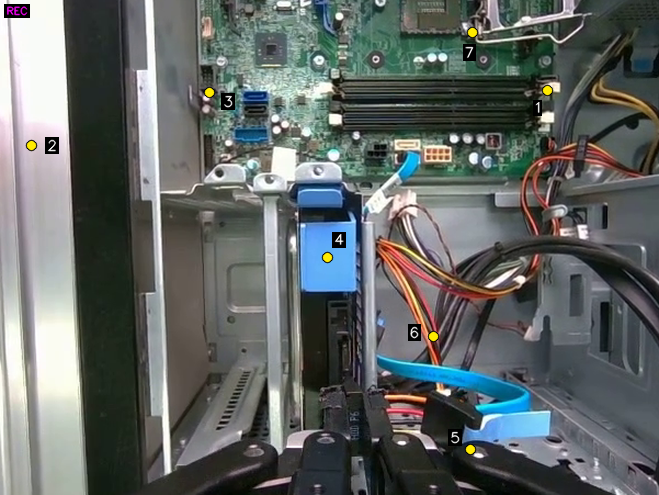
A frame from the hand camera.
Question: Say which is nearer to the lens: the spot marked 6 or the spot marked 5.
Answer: spot marked 5

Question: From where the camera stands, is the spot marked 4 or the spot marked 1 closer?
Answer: spot marked 4

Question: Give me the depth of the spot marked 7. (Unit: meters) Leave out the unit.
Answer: 0.297

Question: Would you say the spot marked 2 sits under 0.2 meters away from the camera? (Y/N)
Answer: N

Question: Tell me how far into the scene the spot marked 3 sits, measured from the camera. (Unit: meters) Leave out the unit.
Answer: 0.290

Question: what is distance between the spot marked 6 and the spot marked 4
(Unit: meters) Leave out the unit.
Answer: 0.122

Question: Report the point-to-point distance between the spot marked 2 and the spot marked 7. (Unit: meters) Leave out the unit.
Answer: 0.322

